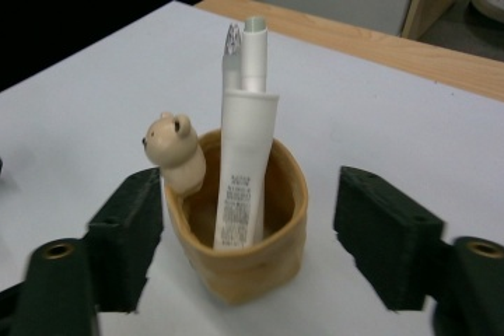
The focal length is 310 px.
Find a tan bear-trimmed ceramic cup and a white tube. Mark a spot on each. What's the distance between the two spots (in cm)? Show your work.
Tan bear-trimmed ceramic cup: at (241, 273), depth ≈ 13.8 cm
White tube: at (249, 108), depth ≈ 14.0 cm
Gap across the image ≈ 7.5 cm
Depth gap = 14.0 − 13.8 = 0.2 cm
Distance = √(gap across the image² + depth gap²) = √(7.5² + 0.2²) = 7.5 cm
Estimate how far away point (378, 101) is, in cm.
27.7
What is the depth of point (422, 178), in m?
0.219
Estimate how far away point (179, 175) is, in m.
0.149
